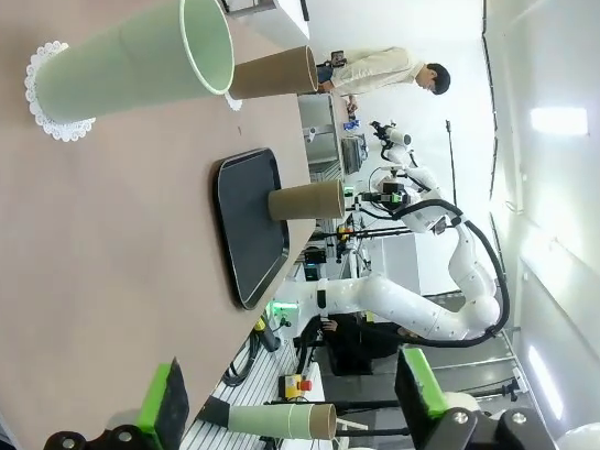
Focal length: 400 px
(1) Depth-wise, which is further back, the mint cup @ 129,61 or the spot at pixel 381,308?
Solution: the spot at pixel 381,308
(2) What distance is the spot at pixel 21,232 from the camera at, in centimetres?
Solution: 26.2 cm
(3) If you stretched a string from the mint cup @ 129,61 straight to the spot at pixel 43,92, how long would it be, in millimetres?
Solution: 103 mm
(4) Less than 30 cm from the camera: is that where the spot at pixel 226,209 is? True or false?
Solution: false
